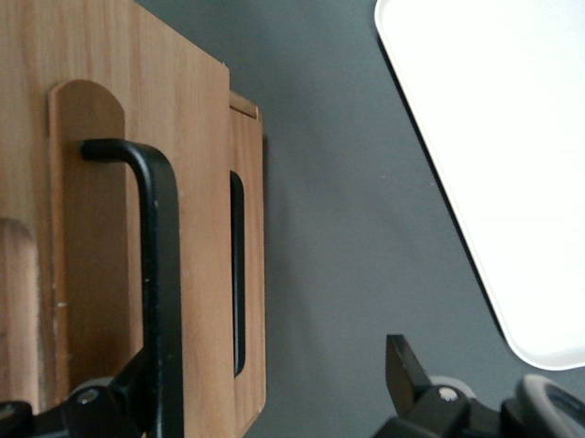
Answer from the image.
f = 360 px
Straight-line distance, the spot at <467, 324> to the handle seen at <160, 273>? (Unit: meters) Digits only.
0.315
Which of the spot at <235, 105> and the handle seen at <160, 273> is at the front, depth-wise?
handle seen at <160, 273>
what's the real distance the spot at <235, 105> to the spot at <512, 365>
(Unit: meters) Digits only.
0.359
